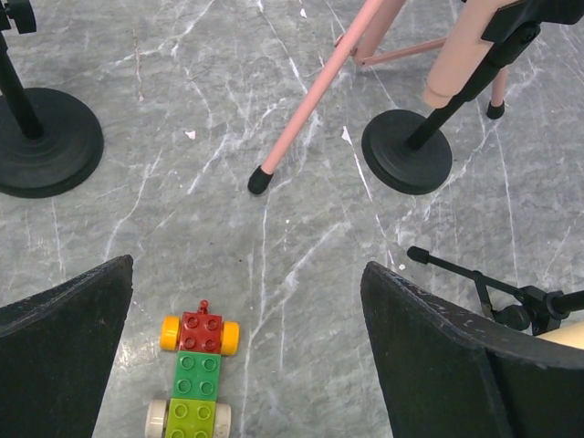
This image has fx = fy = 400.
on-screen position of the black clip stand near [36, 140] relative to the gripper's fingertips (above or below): Above
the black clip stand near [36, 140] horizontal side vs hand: Left
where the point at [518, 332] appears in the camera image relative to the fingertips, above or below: Below
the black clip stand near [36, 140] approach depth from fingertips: 199 millimeters
